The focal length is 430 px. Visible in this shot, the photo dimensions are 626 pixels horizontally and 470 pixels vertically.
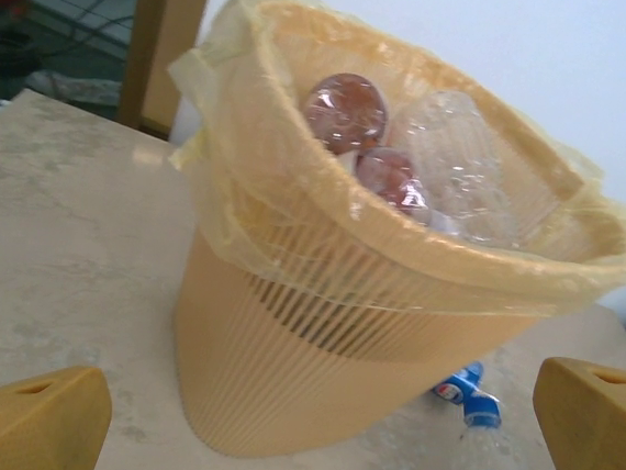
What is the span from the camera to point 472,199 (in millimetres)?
292

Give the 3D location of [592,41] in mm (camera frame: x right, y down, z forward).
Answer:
(358, -248, 535)

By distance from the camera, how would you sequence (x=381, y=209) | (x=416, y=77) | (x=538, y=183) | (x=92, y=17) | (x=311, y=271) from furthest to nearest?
(x=92, y=17) → (x=416, y=77) → (x=538, y=183) → (x=311, y=271) → (x=381, y=209)

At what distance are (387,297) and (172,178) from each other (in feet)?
1.481

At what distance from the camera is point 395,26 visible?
536mm

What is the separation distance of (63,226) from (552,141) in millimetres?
477

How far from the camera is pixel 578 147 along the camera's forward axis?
25.04 inches

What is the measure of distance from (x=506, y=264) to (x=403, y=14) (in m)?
0.450

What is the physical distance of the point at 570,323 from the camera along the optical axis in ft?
2.503

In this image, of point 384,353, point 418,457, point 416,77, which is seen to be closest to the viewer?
point 384,353

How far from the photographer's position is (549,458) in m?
0.523

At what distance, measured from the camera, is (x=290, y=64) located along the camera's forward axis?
0.331m

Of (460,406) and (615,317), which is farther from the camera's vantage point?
(615,317)

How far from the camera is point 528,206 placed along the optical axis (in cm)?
33.7

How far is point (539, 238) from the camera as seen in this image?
0.320 meters

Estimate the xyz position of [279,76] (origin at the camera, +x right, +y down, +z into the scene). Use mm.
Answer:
(-16, -76, 204)

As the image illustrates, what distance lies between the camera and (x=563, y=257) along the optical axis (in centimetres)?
29.4

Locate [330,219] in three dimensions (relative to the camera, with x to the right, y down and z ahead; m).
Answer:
(0.007, -0.007, 0.177)

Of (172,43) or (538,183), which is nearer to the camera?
(538,183)

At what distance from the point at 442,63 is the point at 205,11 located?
1.043 ft

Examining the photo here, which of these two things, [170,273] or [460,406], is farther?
[460,406]

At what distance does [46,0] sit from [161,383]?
8.213 ft

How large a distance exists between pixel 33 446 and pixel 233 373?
229 millimetres
